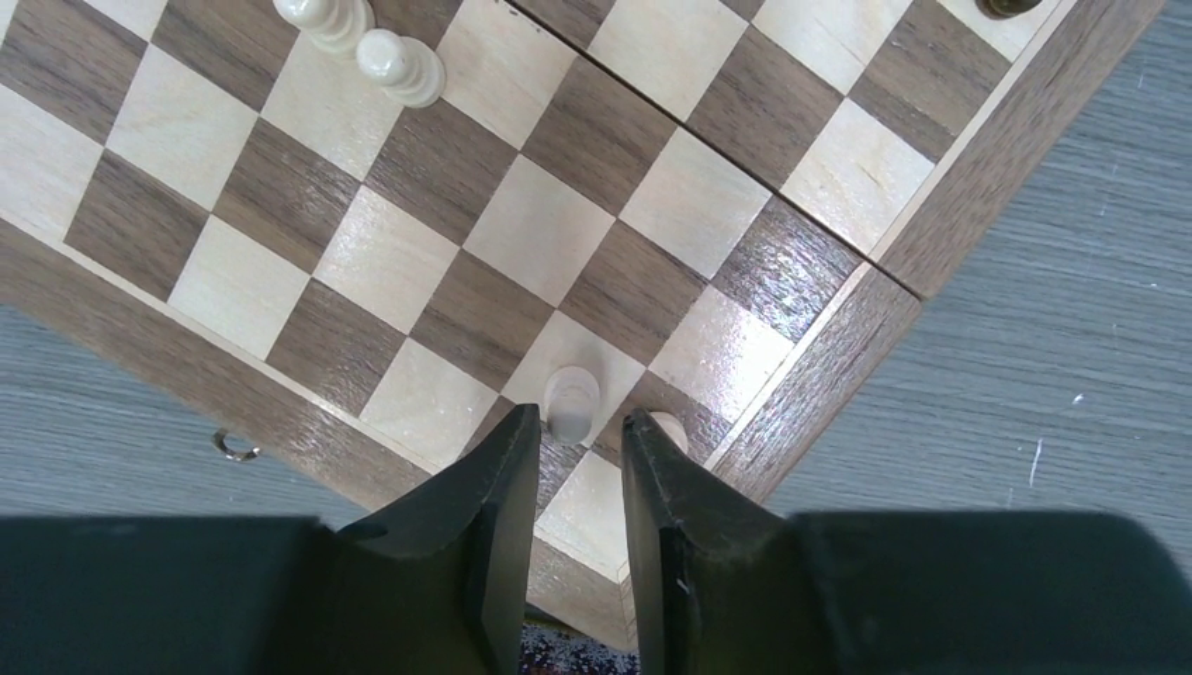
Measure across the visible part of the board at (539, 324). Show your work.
True size ≈ 24.2 cm
Edges: (49, 324), (910, 324)
Apparent size = 910 − 49 = 861 px
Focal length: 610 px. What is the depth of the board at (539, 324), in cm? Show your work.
Depth = focal length × true size / apparent size = 610 × 24.2 / 861 = 17.1 cm
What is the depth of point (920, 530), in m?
0.033
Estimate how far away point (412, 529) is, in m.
0.073
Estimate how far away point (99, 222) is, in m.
0.163
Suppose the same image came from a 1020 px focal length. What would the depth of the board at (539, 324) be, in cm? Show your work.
Depth = focal length × true size / apparent size = 1020 × 24.2 / 861 = 28.7 cm
